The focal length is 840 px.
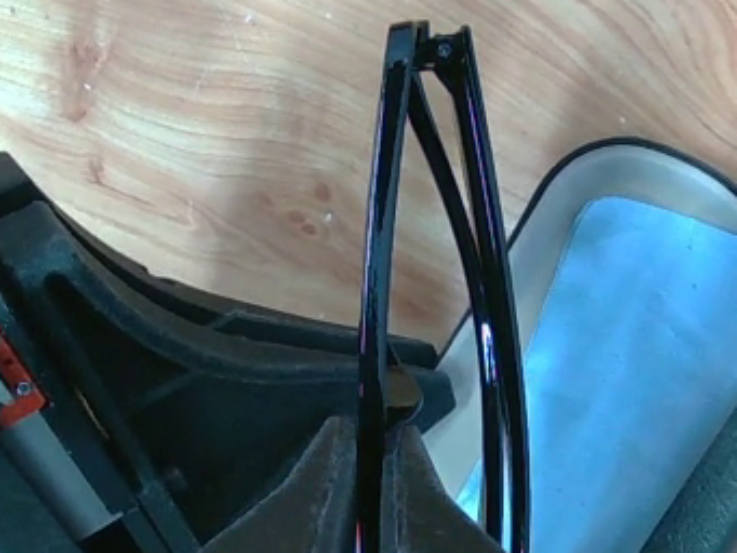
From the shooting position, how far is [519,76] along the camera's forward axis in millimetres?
227

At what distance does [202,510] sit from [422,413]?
0.214ft

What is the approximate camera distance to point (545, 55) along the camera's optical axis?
0.736 ft

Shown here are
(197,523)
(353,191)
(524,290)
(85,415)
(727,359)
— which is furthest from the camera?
(353,191)

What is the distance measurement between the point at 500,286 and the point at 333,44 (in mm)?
117

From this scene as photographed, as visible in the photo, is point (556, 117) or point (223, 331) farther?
point (556, 117)

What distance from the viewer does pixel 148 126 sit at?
0.27 metres

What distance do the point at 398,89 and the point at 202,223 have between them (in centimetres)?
12.9

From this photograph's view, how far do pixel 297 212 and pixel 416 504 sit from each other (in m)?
0.16

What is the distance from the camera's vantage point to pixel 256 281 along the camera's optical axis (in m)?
0.26

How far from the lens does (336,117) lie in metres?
0.25

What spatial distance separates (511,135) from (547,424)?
7.8cm

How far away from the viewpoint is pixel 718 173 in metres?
0.20

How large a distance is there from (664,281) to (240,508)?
0.11 metres

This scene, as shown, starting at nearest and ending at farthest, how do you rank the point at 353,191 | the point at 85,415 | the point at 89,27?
1. the point at 85,415
2. the point at 353,191
3. the point at 89,27

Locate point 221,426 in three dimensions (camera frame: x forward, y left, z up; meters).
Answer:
(0.171, 0.030, -0.031)

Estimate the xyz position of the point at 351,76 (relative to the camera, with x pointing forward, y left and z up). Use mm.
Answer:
(244, 5, 57)

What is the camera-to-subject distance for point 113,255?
17.7cm

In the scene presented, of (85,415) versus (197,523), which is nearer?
(85,415)

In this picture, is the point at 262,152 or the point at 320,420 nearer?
the point at 320,420

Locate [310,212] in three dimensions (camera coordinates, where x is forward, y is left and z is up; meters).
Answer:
(0.249, 0.017, 0.018)

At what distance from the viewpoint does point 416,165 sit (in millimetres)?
237

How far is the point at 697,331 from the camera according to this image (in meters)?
0.20
